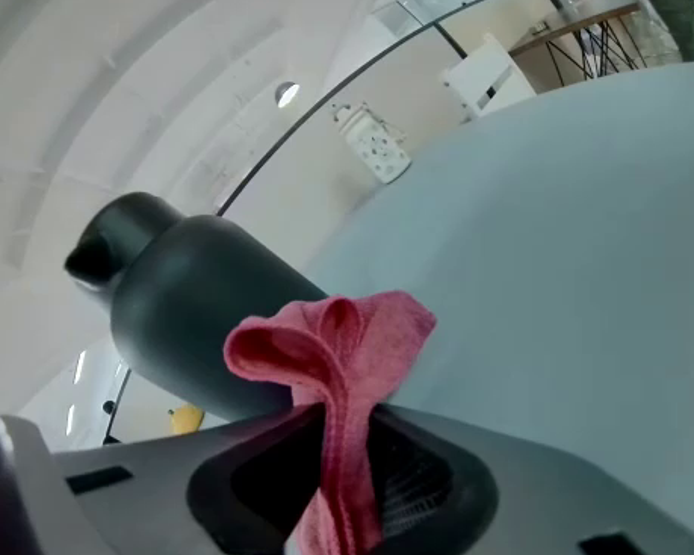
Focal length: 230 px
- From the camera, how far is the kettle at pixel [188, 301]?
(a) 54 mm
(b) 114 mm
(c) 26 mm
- (b) 114 mm
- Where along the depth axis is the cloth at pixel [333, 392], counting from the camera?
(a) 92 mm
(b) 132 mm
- (a) 92 mm
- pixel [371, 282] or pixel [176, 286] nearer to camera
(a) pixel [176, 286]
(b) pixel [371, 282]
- (a) pixel [176, 286]
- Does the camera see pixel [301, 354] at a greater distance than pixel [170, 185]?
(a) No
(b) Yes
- (a) No
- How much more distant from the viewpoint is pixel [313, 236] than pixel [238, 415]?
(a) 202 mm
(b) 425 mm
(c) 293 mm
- (b) 425 mm
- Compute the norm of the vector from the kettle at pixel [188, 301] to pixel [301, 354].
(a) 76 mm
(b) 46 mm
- (a) 76 mm
